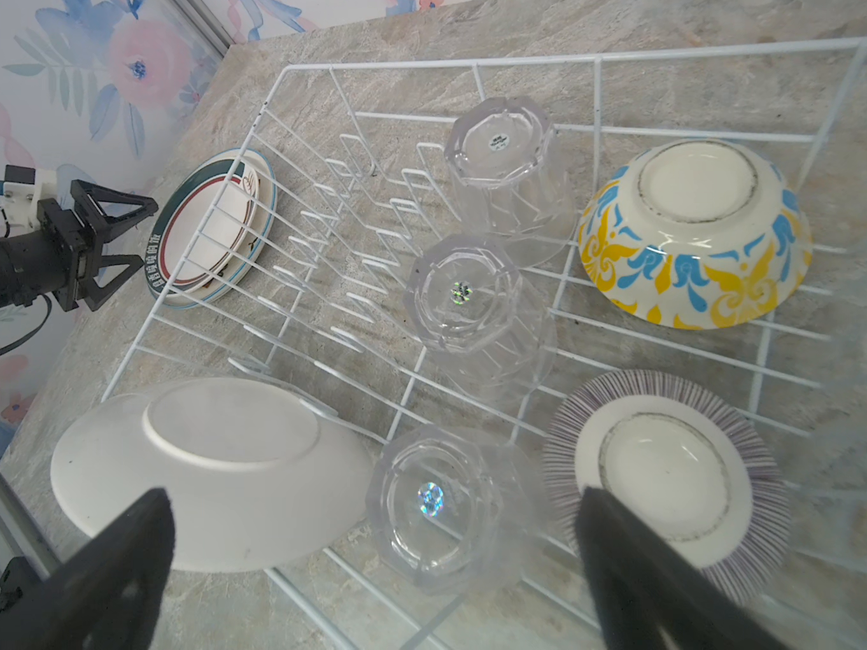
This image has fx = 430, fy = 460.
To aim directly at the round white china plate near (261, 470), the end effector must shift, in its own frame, down.
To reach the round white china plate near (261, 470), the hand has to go left.
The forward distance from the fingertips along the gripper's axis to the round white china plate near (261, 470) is 109 mm.
